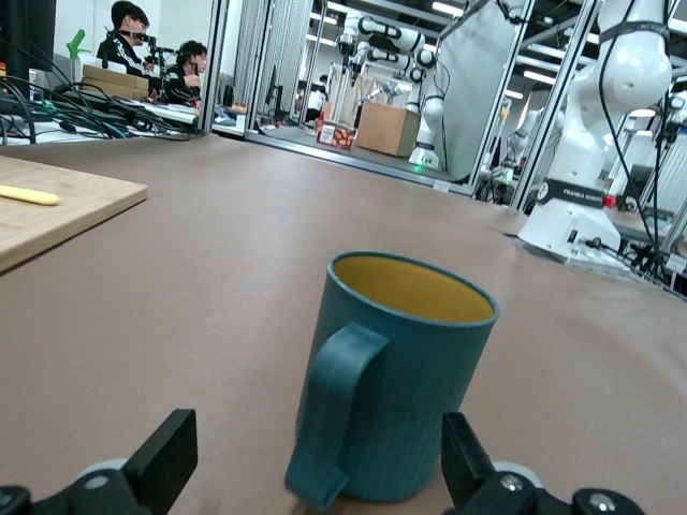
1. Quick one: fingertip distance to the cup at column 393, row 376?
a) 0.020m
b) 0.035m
b
